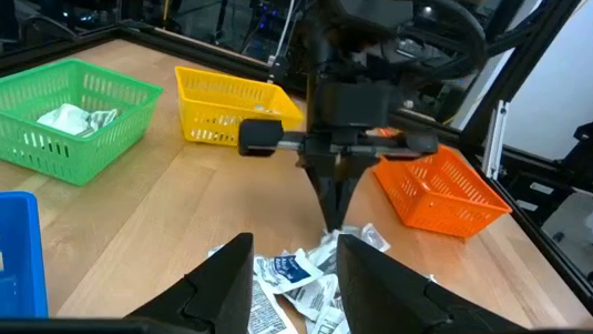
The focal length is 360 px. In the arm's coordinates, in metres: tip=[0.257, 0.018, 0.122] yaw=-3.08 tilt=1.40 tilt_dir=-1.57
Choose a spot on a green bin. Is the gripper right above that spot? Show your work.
Green bin: pixel (9, 123)
Going straight down, the gripper lands: below the picture
Offset right in the picture ≈ -0.192 m
Offset up in the picture ≈ 0.186 m
Picture right, in the arm's axes = (cos(yaw), sin(yaw)) = (cos(-3.08), sin(-3.08)) = (-0.998, -0.062)
Picture up, in the arm's axes = (-sin(yaw), cos(yaw)) = (0.062, -0.998)
Move = offset right × picture right + offset up × picture up = -0.192 × (-0.998, -0.062) + 0.186 × (0.062, -0.998) = (0.203, -0.174) m
New position = tip + move = (0.257, 0.018) + (0.203, -0.174) = (0.460, -0.156) m
Length of the move = √(0.203² + (-0.174)²) = 0.267 m
Lined up (within 0.02 m)? 0.267 ≥ 0.02, so no
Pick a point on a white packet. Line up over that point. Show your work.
White packet: pixel (285, 273)
Going straight down, the gripper lands: below the picture
Offset right in the picture ≈ 0.047 m
Offset up in the picture ≈ 0.123 m
Picture right, in the arm's axes = (cos(yaw), sin(yaw)) = (cos(-3.08), sin(-3.08)) = (-0.998, -0.062)
Picture up, in the arm's axes = (-sin(yaw), cos(yaw)) = (0.062, -0.998)
Move = offset right × picture right + offset up × picture up = 0.047 × (-0.998, -0.062) + 0.123 × (0.062, -0.998) = (-0.039, -0.126) m
New position = tip + move = (0.257, 0.018) + (-0.039, -0.126) = (0.218, -0.108) m
Length of the move = √((-0.039)² + (-0.126)²) = 0.132 m
Lined up before the move (within 0.02 m)? 0.132 ≥ 0.02, so no
